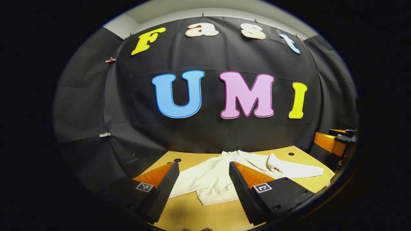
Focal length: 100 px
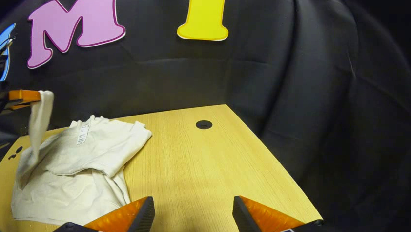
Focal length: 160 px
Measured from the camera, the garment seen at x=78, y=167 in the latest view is 25.7 centimeters away.
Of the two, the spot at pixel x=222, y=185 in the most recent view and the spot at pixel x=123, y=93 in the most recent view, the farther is the spot at pixel x=123, y=93 in the most recent view.
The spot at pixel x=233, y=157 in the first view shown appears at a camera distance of 60.5 centimeters.
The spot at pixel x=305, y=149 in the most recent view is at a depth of 52.8 centimeters.
